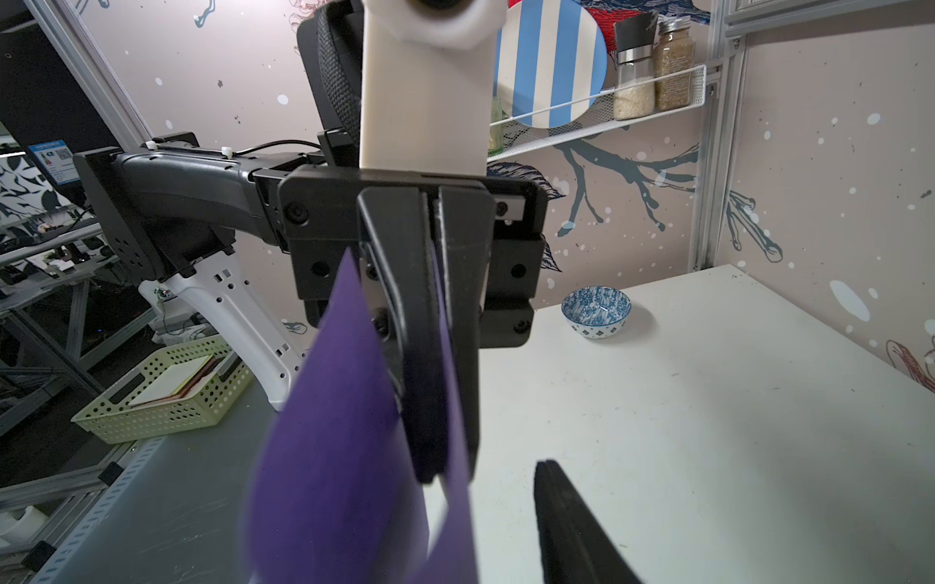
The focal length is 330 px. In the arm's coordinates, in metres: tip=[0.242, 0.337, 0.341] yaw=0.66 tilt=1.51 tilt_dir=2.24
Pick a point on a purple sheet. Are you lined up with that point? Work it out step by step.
Purple sheet: pixel (336, 524)
Where the gripper would land if it went straight down: (471, 475)
Offset right in the picture ≈ -0.013 m
Offset up in the picture ≈ -0.032 m
Picture right, in the arm's axes = (cos(yaw), sin(yaw)) = (cos(0.66), sin(0.66)) = (0.790, 0.613)
Picture up, in the arm's axes = (-sin(yaw), cos(yaw)) = (-0.613, 0.790)
Move = offset right × picture right + offset up × picture up = -0.013 × (0.790, 0.613) + (-0.032) × (-0.613, 0.790) = (0.009, -0.033) m
New position = tip + move = (0.242, 0.337) + (0.009, -0.033) = (0.251, 0.304) m
Length of the move = √(0.009² + (-0.033)²) = 0.034 m
Lined up (within 0.02 m)? 0.034 ≥ 0.02, so no
